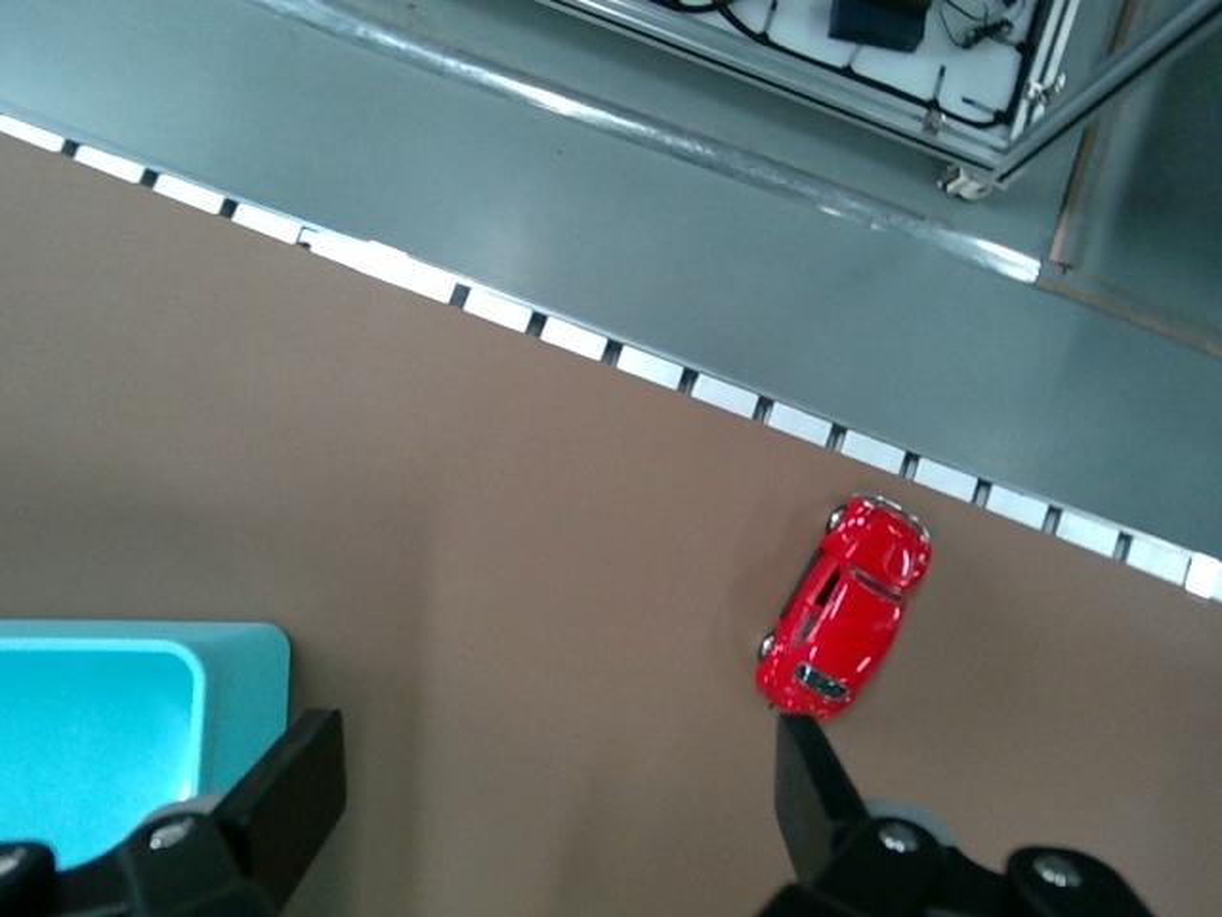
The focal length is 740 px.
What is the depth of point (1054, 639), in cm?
36.4
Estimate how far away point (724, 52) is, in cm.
104.4
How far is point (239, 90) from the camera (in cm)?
110.4
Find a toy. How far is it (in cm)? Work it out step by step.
Position in the image: (844, 604)
Edge pixels: (798, 585), (895, 638)
Size in pixels = √((895 - 798)² + (638 - 585)²) = 111 px
Actual size ≈ 4.8 cm
Distance = focal length · actual size / size in pixels = 740 · 4.8 / 111 = 32.0 cm
